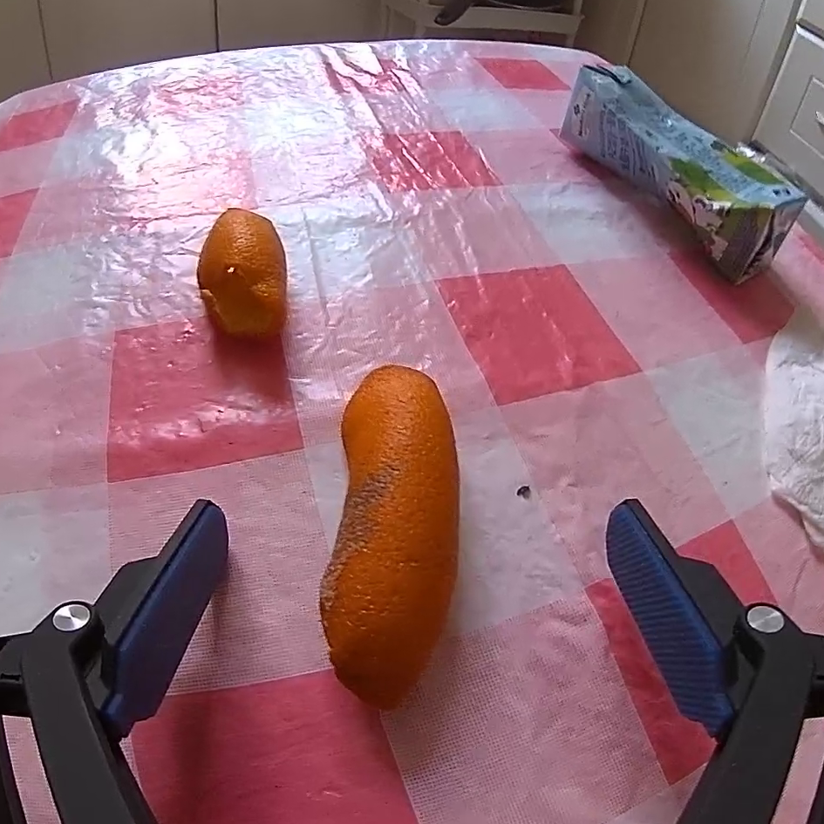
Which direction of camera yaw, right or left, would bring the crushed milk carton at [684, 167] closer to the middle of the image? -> right
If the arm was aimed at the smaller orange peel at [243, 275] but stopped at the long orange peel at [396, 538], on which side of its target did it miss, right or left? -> right
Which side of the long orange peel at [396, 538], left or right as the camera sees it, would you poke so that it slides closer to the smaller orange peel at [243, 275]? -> right
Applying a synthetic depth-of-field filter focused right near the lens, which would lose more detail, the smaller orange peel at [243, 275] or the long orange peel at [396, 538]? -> the smaller orange peel
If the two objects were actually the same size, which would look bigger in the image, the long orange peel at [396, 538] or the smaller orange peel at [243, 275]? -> the long orange peel
